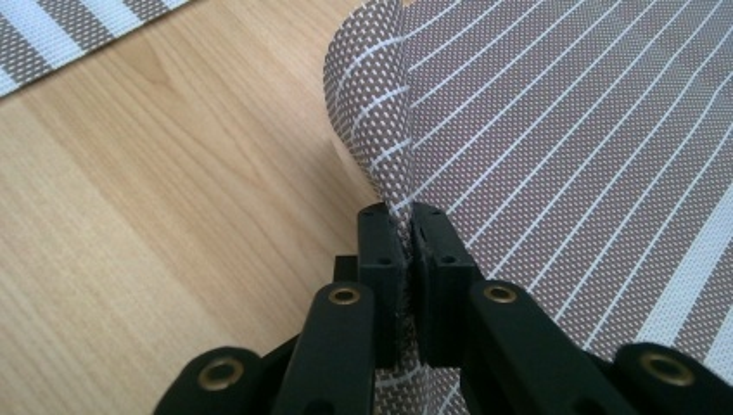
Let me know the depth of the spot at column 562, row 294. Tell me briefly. The spot at column 562, row 294 has a depth from the camera of 0.113 m.
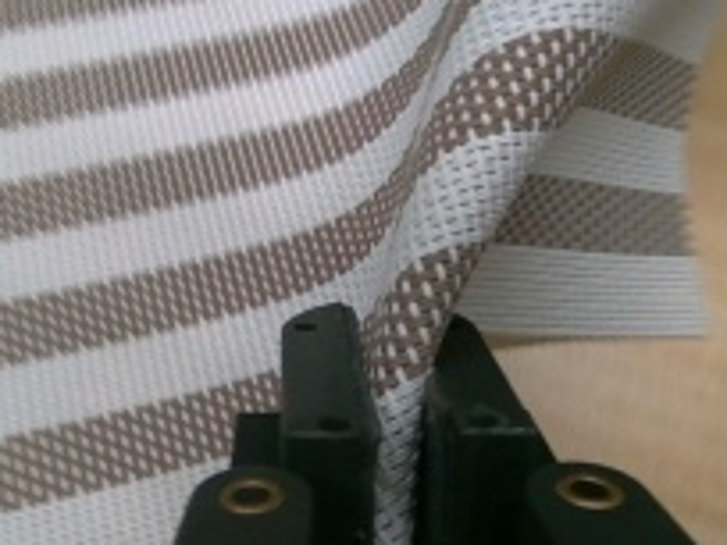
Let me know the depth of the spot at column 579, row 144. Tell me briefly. The spot at column 579, row 144 has a depth from the camera of 0.131 m.
